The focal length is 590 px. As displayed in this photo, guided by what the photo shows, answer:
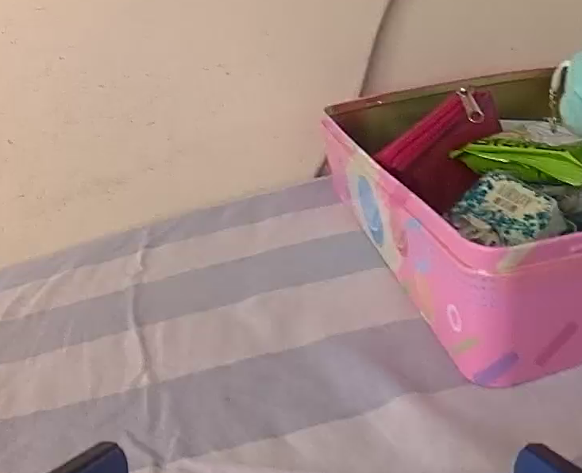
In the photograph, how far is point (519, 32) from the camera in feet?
1.68

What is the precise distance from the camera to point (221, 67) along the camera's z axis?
0.48 m

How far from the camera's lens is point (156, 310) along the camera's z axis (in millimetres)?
362

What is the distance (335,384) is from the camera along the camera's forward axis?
269mm

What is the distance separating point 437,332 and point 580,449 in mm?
94

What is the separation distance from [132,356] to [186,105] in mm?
240

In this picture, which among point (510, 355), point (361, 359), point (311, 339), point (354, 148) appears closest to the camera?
point (510, 355)

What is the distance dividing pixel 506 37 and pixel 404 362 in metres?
0.38

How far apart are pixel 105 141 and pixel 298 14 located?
0.19 metres

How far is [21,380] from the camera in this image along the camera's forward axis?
31.9 centimetres

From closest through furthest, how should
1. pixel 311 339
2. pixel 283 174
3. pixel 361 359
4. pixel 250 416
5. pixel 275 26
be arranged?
pixel 250 416 → pixel 361 359 → pixel 311 339 → pixel 275 26 → pixel 283 174

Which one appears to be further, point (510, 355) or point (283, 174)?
point (283, 174)

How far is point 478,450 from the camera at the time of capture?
0.22 meters

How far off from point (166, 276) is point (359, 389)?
188 millimetres

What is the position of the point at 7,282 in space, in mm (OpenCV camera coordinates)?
(-238, 32, 456)

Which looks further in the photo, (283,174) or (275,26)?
(283,174)

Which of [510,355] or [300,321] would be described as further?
[300,321]

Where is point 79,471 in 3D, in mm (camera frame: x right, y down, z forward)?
(-43, 46, 107)

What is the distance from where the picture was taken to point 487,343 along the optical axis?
0.24 m

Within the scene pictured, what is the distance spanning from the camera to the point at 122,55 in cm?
45.4

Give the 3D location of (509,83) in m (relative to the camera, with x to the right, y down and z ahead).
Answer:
(0.194, -0.142, 0.498)

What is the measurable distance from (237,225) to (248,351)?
0.17 m

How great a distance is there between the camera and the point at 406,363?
272mm
